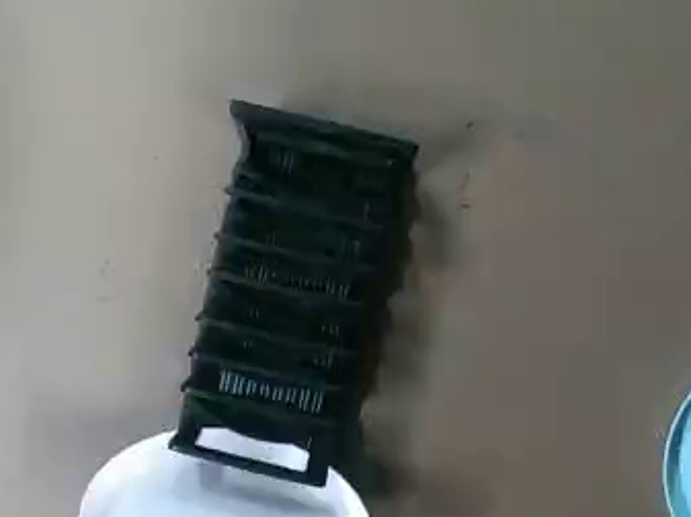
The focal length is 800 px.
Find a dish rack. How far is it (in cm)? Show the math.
Pixel: (310, 253)
Opposite edges: (209, 281), (385, 312)
Span in the image = √((385 − 209)² + (312 − 281)²) = 179 px
Actual span ≈ 12.6 cm
Depth = focal length × actual span ÷ span in the image = 800 × 12.6 ÷ 179 = 56.3 cm
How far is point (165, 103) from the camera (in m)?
0.563
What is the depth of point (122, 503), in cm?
51.2
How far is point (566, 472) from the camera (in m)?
0.583
